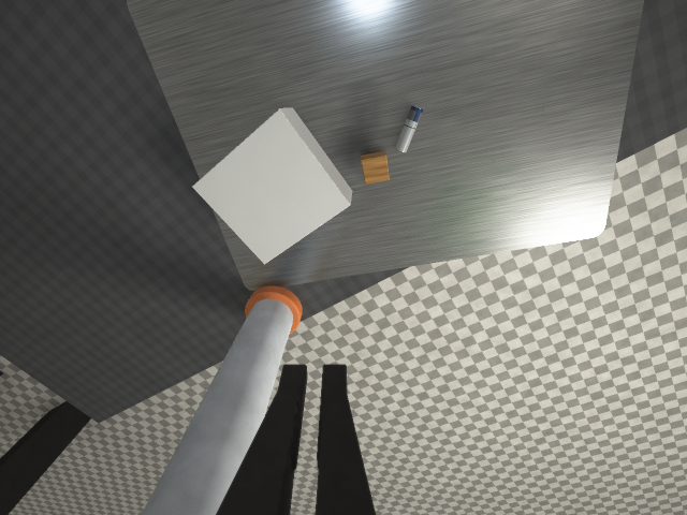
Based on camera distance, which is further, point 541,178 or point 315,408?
point 315,408

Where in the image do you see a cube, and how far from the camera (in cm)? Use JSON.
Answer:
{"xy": [375, 167], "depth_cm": 36.1}

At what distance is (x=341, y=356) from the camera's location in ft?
4.957

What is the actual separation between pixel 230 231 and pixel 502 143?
38.1 cm

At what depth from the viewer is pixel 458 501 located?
2035mm

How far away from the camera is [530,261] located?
1.218 meters

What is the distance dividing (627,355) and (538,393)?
1.388ft

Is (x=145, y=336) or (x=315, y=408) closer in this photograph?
(x=145, y=336)

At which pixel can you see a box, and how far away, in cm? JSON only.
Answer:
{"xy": [275, 186], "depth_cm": 34.3}

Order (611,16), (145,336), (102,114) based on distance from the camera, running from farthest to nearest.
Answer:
(145,336), (102,114), (611,16)

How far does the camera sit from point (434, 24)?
1.053ft

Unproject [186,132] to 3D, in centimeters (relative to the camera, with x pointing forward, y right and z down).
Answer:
(38.5, -20.0, -15.9)

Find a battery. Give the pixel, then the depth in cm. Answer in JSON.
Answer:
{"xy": [409, 129], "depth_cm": 35.5}

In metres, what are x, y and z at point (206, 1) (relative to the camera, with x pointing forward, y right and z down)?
(0.324, -0.146, -0.273)

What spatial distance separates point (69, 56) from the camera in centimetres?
35.6

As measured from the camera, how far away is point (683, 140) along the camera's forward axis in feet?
3.256

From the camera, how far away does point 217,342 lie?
546 mm

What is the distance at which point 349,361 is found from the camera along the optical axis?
4.989ft

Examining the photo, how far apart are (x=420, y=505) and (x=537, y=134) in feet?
8.374

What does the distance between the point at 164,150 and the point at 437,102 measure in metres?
0.349
